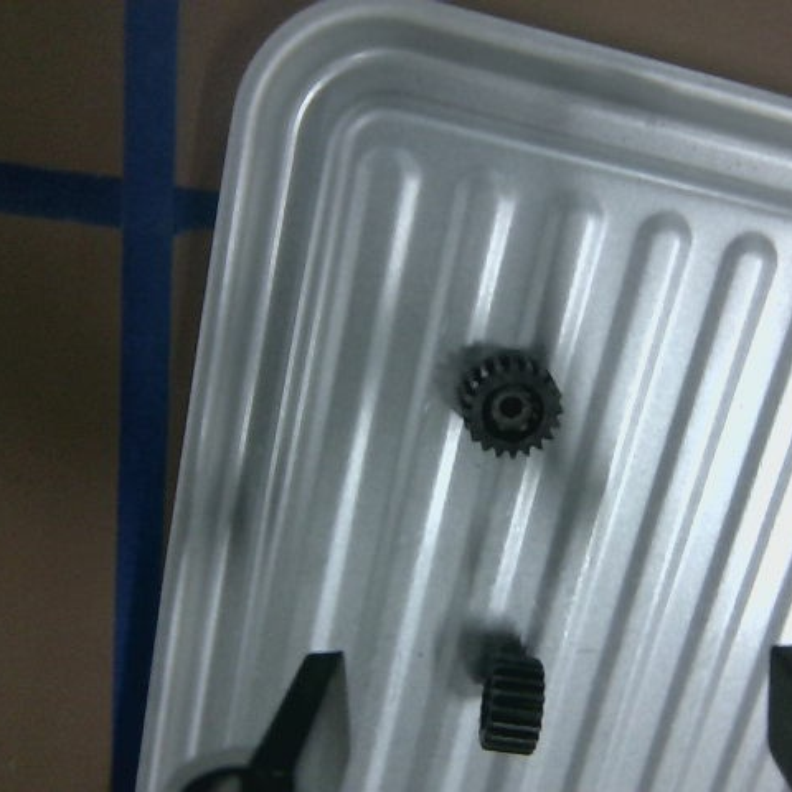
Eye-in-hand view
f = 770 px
left/right distance from the fingertips to the tray at pixel column 345, row 200 left: 4.3 cm
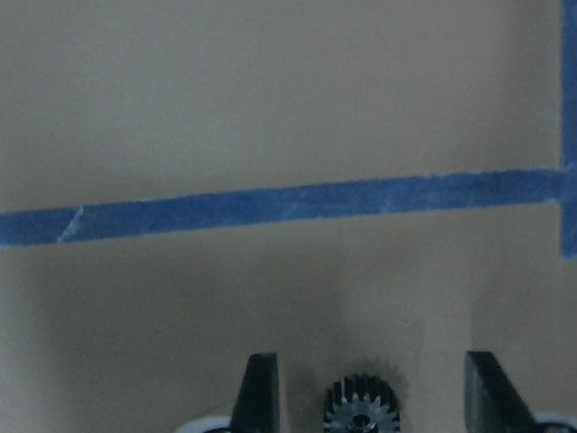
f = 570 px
left/right distance from the fingertips to the gear at pixel column 362, row 417 left: 0.2 cm
